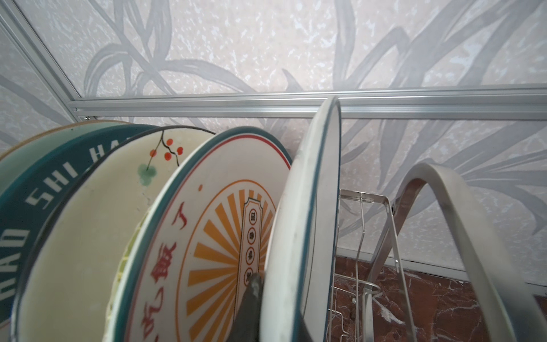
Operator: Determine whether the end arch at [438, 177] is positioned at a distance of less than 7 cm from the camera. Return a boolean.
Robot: false
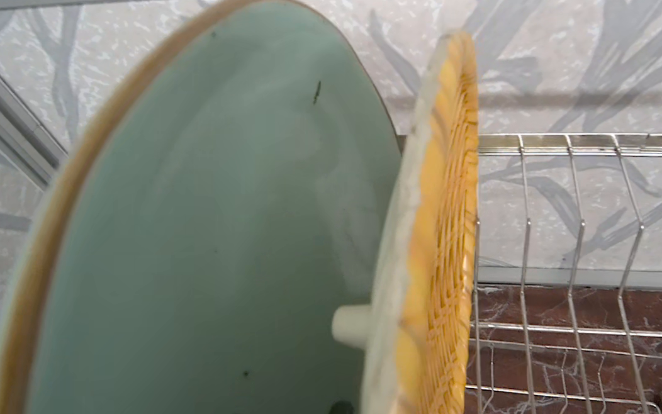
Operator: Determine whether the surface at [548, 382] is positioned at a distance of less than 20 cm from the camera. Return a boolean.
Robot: false
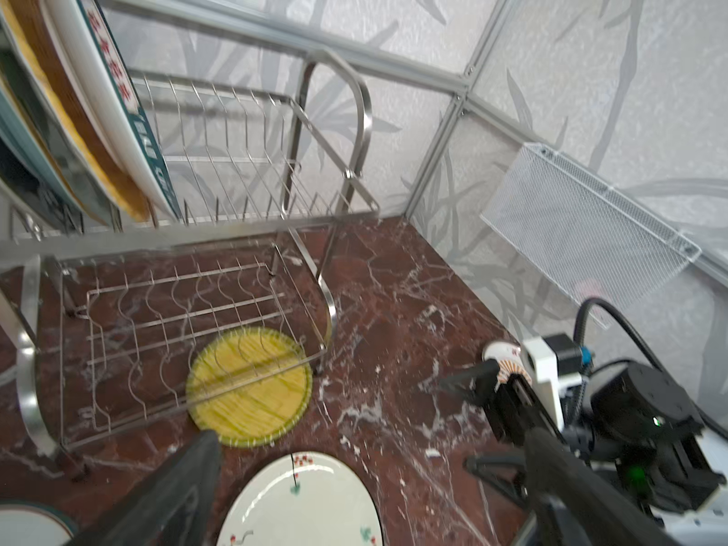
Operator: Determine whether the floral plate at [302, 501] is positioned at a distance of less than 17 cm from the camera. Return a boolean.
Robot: false
